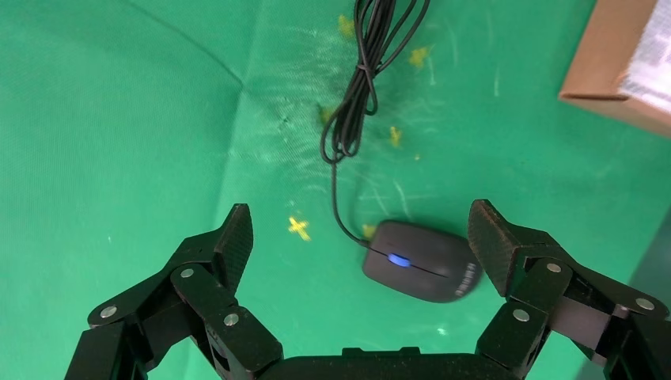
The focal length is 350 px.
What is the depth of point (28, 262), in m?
0.235
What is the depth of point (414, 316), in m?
0.330
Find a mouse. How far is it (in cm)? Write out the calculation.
Pixel: (420, 260)
Edge pixels: (368, 249), (480, 277)
Span in pixels = √((480 − 368)² + (277 − 249)²) = 115 px
Physical span ≈ 9.6 cm
Depth = focal length × physical span ÷ span in pixels = 350 × 9.6 ÷ 115 = 29.2 cm
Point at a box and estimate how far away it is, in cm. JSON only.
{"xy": [618, 77], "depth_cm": 23.7}
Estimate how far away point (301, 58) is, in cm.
23.8
